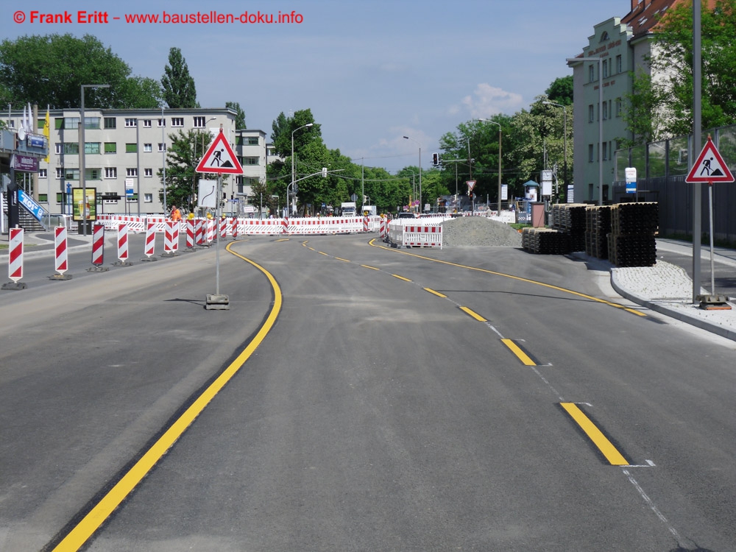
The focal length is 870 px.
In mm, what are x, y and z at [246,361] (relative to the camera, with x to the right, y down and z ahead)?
(-1396, 983, 9977)

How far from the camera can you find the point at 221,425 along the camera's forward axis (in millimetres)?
7000

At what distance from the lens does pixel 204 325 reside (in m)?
13.2

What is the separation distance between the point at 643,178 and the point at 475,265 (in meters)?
19.7

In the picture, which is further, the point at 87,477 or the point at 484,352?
the point at 484,352

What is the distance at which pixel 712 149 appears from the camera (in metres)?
15.3

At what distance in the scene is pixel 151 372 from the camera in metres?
9.27

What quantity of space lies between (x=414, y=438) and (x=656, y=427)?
204 cm

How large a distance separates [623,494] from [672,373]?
461 centimetres

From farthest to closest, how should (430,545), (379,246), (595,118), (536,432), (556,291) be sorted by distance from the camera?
(595,118) > (379,246) > (556,291) > (536,432) > (430,545)

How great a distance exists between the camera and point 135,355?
10297 mm

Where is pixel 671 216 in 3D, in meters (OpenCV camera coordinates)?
(14.22, -2.81, 40.75)

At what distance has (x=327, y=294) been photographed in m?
18.3

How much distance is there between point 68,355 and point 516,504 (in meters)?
6.85

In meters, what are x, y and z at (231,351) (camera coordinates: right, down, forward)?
(-1.68, 0.93, 10.70)

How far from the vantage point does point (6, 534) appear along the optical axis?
4590 mm

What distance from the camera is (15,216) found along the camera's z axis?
1836 inches

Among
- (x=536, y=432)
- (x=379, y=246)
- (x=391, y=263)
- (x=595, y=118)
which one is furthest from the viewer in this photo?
(x=595, y=118)

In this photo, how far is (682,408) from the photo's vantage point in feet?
25.5

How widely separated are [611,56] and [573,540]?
7643 cm

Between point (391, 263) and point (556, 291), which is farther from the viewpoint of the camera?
point (391, 263)

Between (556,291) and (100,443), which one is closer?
(100,443)

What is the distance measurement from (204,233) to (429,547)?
1600 inches
